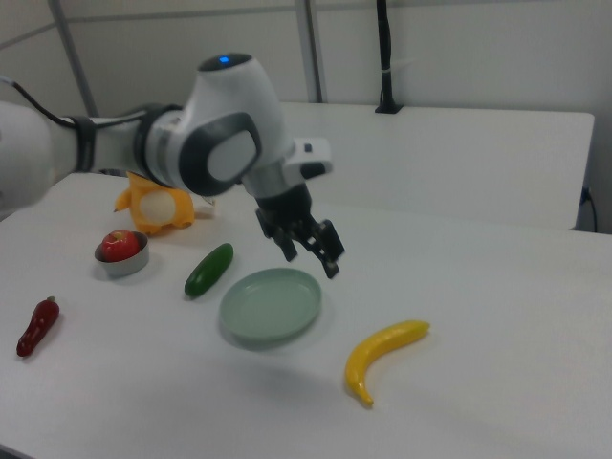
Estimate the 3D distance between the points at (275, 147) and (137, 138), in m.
0.170
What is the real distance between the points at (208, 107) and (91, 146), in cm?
14.7
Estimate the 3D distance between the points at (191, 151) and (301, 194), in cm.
19.4
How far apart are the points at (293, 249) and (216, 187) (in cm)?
27.1
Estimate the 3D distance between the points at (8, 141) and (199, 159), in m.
0.202
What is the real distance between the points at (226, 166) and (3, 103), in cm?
23.6
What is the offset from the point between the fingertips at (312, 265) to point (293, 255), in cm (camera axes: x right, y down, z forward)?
-3.0, -1.4, 2.9
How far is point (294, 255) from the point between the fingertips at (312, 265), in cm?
4.4
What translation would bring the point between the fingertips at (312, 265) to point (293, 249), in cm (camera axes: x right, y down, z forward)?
-3.0, -2.4, 2.5
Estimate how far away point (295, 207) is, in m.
0.793
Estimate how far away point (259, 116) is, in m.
0.703
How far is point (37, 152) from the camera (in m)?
0.526
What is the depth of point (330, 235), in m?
0.809
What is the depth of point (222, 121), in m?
0.666
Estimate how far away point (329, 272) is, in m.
0.856
